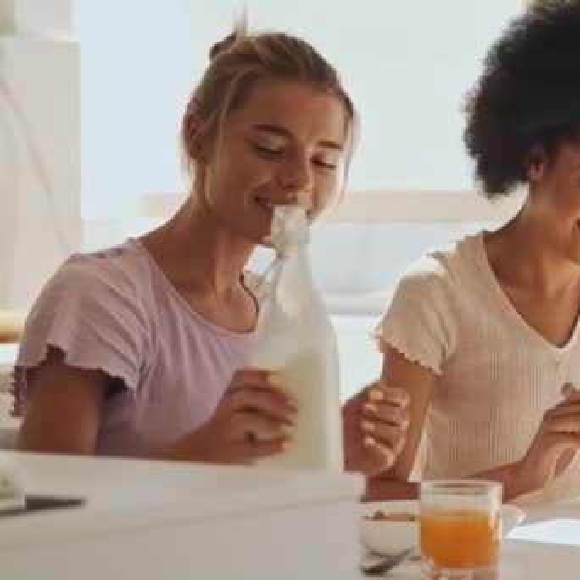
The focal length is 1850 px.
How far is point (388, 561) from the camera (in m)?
1.877
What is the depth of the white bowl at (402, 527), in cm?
189.3
